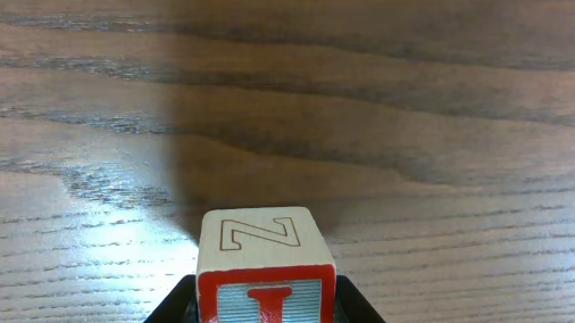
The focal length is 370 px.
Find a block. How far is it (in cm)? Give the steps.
Pixel: (266, 266)
Endpoints: (197, 287), (334, 287)
Size in pixels = 334 - 197 = 137 px
Real size ≈ 2.9 cm
Depth = focal length * real size / size in pixels = 370 * 2.9 / 137 = 7.8 cm
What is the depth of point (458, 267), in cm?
12.0
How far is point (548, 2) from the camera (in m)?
0.10
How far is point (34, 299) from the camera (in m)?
0.11
